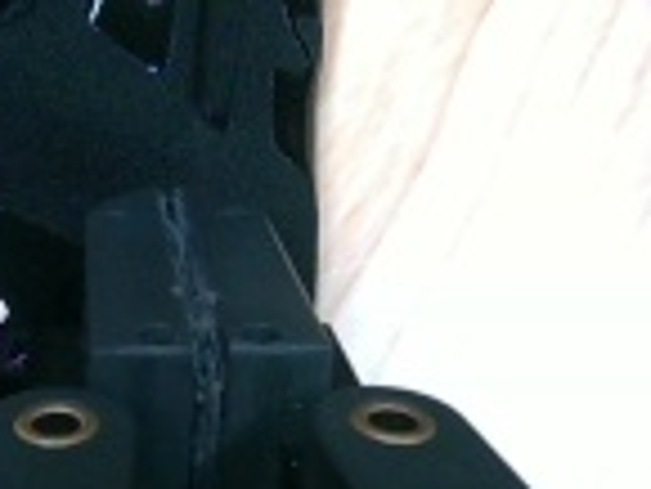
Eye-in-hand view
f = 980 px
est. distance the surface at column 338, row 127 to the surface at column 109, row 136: 1.4 inches
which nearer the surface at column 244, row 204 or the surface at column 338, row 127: the surface at column 244, row 204
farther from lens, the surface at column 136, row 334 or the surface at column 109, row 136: the surface at column 109, row 136
